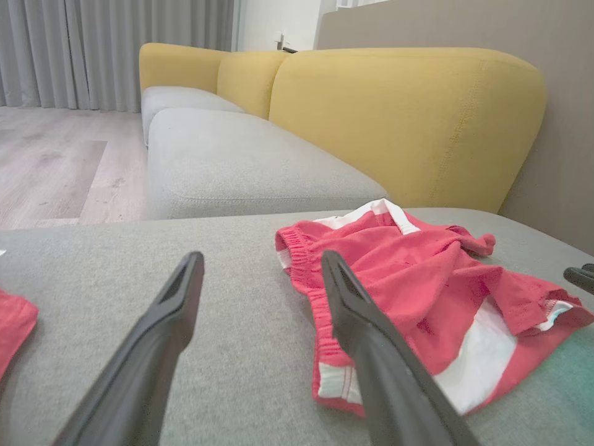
Q: How far from the camera would you say pixel (531, 412) is, in mm? Tell me briefly.
A: It's roughly 215 mm from the lens.
Q: Not the pixel distance, the real one: how far is pixel (117, 137) from pixel (76, 341), in mm? Tell me briefly.
A: Looks like 2302 mm.
Q: Pixel (0, 21) and pixel (99, 235): which is further from the camera? Tell me briefly.
A: It would be pixel (0, 21).
Q: closest to cam between pixel (117, 137) and pixel (376, 134)? Tell me briefly.
A: Pixel (376, 134) sits closer.
Q: How far would I have to move to get from pixel (237, 404) to pixel (99, 235) in a straight line, in mm? Tell me briefly.
A: 251 mm
